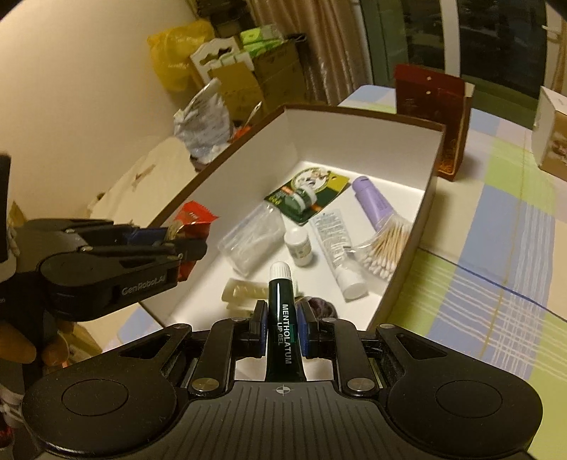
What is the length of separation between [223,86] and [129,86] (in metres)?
0.555

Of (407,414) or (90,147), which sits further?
(90,147)

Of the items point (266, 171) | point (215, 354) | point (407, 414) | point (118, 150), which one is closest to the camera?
point (407, 414)

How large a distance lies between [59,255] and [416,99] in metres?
0.396

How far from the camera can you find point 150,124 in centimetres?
126.1

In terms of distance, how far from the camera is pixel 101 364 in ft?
0.183

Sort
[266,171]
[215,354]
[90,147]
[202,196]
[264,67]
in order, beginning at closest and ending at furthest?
[215,354] < [202,196] < [266,171] < [264,67] < [90,147]

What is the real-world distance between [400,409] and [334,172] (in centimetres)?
37.6

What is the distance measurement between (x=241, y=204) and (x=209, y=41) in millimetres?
1219

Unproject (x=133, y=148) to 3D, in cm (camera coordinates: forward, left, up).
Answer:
(126.7, 80.5, 54.8)

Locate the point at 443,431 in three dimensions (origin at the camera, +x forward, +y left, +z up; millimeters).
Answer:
(35, -34, -38)

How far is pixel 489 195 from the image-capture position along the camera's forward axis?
0.277 m

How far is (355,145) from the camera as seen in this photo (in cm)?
33.8

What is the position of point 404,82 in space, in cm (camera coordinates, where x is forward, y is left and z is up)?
(26.7, -16.9, 21.4)

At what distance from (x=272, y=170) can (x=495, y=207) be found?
1.101ft

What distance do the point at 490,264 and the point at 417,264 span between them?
9.5 cm

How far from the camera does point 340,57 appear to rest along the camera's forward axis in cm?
105.2

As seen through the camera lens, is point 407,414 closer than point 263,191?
Yes

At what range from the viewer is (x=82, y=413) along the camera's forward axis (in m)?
0.037

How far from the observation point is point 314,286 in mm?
285

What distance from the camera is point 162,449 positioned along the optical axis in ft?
0.114

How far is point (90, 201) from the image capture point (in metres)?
1.200

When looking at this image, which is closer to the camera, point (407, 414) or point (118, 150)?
point (407, 414)
